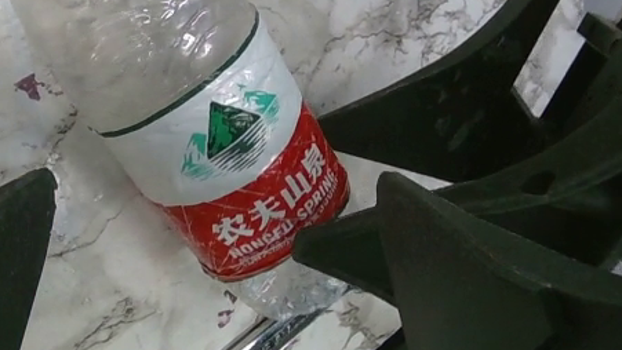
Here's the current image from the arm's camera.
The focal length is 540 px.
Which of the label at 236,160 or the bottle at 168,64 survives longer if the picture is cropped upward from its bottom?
The bottle.
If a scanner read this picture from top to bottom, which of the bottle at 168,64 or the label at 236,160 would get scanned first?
The bottle.
